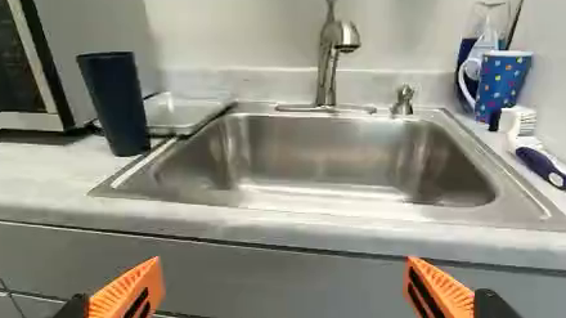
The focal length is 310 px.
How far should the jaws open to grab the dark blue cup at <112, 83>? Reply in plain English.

Maybe 7.6 cm.

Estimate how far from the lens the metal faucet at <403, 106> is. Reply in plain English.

The depth is 74.5 cm.

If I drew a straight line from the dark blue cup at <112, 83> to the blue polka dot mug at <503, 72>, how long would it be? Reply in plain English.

approx 73.7 cm

